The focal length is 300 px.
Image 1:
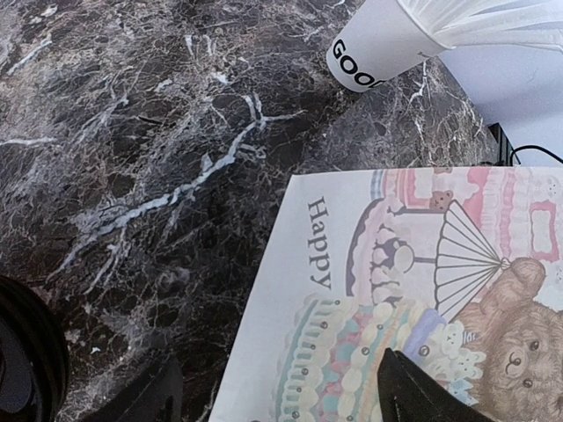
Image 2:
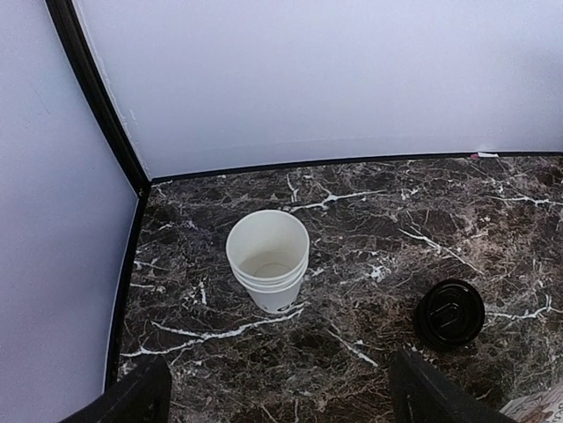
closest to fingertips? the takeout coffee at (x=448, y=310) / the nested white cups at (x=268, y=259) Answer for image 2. The nested white cups
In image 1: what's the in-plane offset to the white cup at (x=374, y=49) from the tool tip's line Right by 8.3 centimeters, up by 12.5 centimeters
